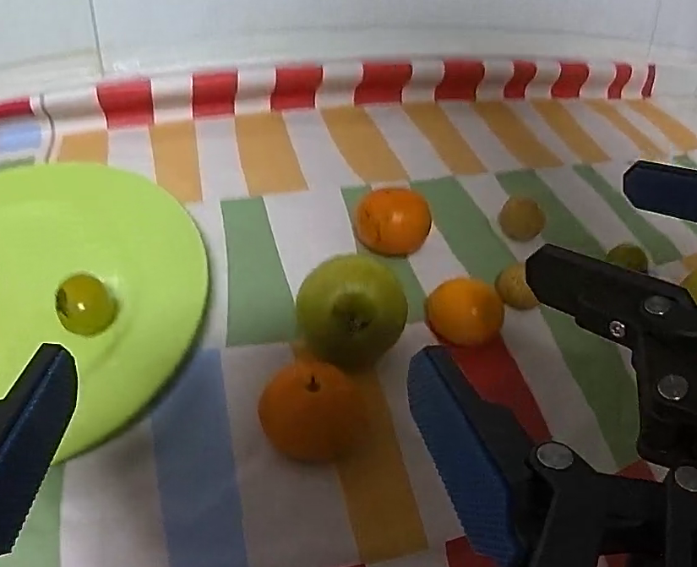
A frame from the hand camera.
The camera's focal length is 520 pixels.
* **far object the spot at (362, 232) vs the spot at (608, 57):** the spot at (608, 57)
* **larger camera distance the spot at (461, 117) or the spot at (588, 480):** the spot at (461, 117)
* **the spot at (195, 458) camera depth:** 198 mm
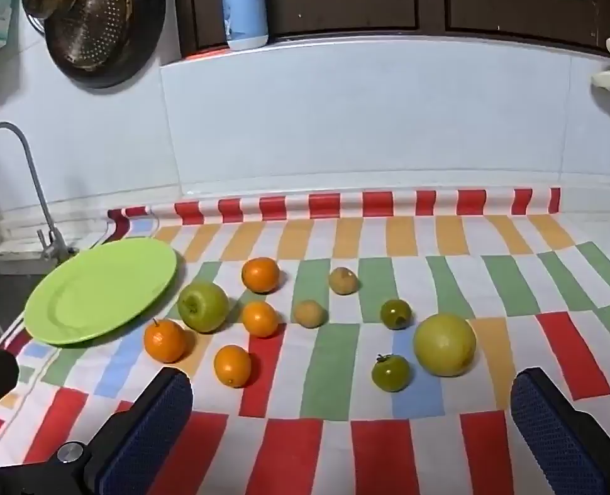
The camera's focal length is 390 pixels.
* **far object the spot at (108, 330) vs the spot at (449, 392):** the spot at (108, 330)
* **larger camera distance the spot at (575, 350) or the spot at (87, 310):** the spot at (87, 310)
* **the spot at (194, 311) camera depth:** 349 mm
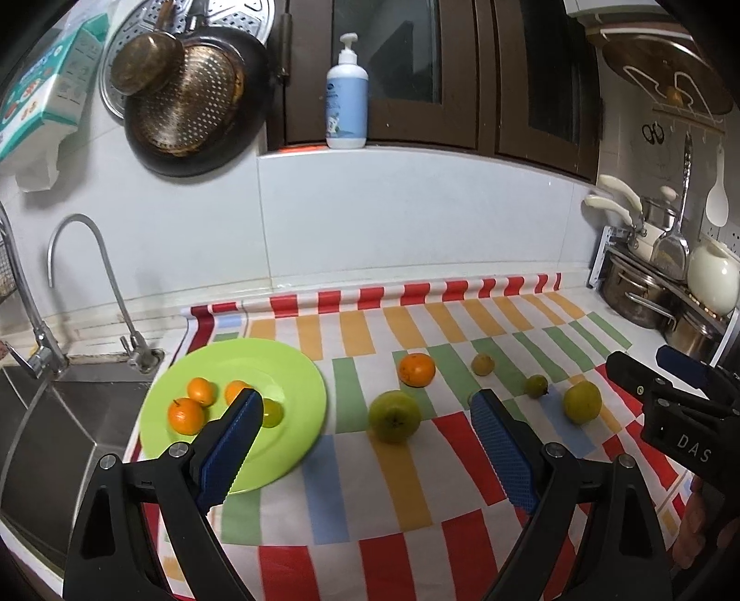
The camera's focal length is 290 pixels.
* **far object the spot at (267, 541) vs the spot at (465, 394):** the spot at (465, 394)
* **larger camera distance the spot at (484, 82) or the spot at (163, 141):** the spot at (484, 82)
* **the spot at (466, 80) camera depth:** 355 mm
